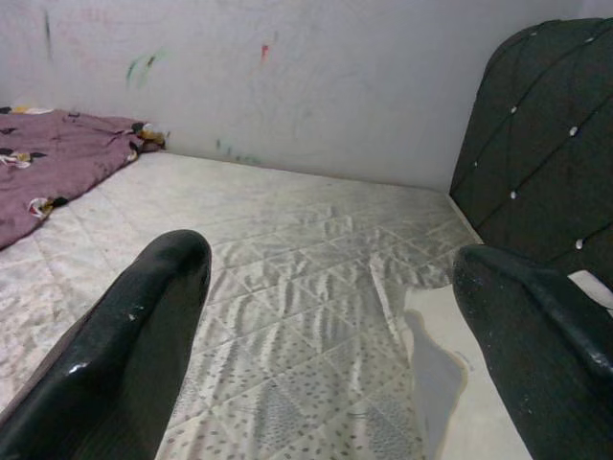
pixel x=544, y=427 z-depth (m)	0.068
pixel x=505, y=121 camera range (m)	1.024
camera distance pixel x=232, y=160 minus pixel x=118, y=219 (m)	0.469
